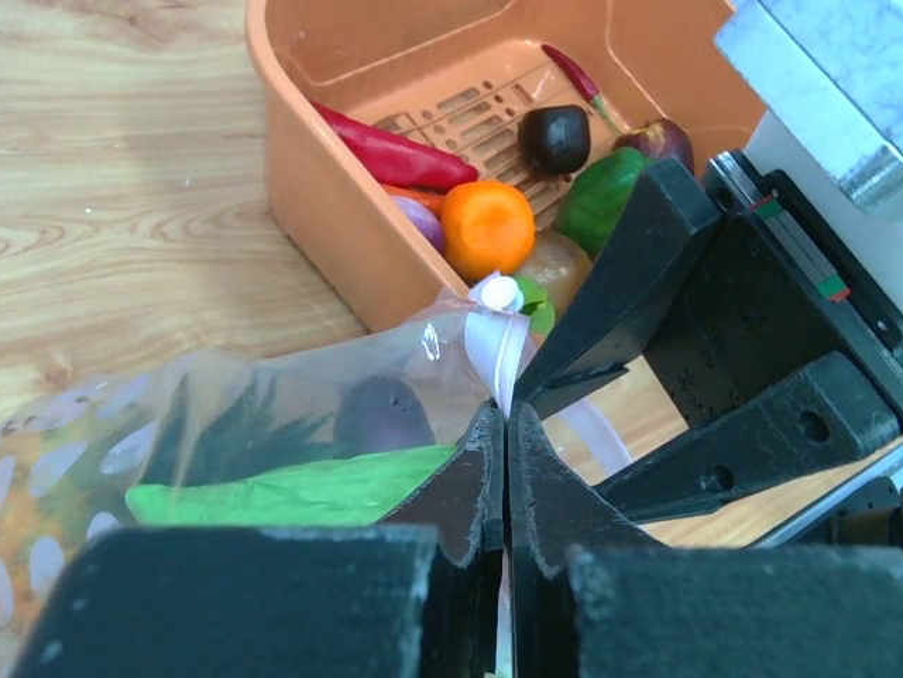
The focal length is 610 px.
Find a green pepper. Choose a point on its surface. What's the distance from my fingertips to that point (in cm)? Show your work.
Where the fingertips would meet: at (507, 416), depth ≈ 14.9 cm
Green pepper: at (600, 191), depth ≈ 47.8 cm
Forward = object depth - fingertip depth = 47.8 - 14.9 = 32.9 cm
Right of the fingertips ≈ 7.0 cm
Down from the fingertips ≈ -13.8 cm
Total distance = sqrt(forward^2 + right^2 + down^2) = sqrt(32.9^2 + 7.0^2 + (-13.8)^2) = 36.4 cm
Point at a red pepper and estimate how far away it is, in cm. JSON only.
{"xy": [404, 163], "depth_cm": 43.3}
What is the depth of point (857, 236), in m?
0.134
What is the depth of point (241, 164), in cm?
44.7
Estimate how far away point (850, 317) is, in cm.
13.5
